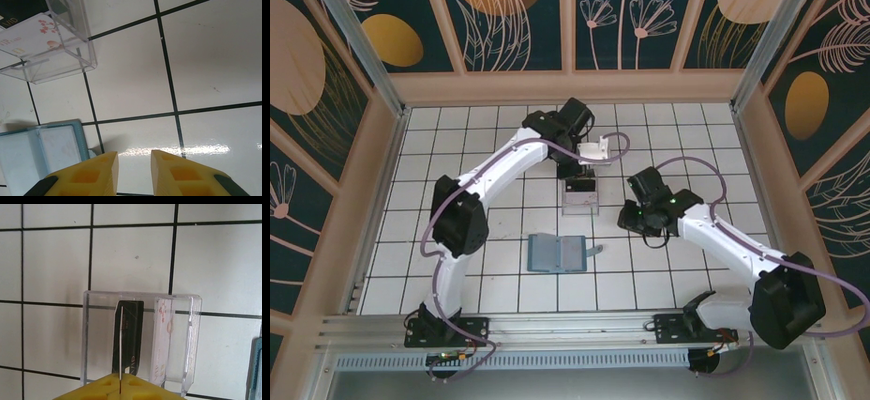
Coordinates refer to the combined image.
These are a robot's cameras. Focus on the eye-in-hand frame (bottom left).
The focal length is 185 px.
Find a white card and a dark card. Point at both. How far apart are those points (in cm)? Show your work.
White card: pixel (163, 339), depth ≈ 18.6 cm
Dark card: pixel (132, 329), depth ≈ 18.7 cm
Difference in the image plane ≈ 3.2 cm
Depth difference = 18.7 − 18.6 = 0.1 cm
Straight-line distance = √(difference in the image plane² + depth difference²) = √(3.2² + 0.1²) = 3.2 cm
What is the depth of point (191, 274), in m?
0.209
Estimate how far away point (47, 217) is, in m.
0.239
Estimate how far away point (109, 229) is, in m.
0.224
